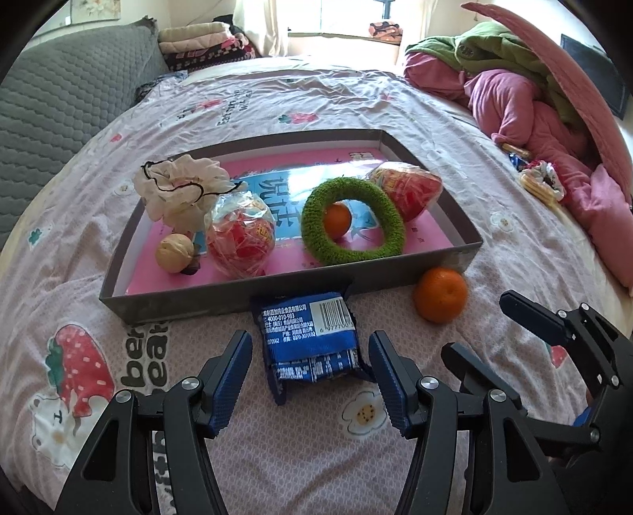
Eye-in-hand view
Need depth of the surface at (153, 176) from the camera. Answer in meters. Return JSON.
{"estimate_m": 0.179}
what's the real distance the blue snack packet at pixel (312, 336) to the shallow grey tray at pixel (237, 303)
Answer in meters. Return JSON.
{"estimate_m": 0.056}
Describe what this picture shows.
Black robotic grippers reach over a bed with a strawberry-patterned cover, where a shallow box holds a green ring, a scrunchie and other small items, with a blue packet and an orange fruit beside it.
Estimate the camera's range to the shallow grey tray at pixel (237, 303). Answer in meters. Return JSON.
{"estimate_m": 0.155}
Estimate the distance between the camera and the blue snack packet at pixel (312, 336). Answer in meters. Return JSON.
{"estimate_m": 0.132}
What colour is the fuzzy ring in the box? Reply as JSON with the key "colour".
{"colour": "green"}
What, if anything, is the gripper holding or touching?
The gripper doesn't appear to be holding anything.
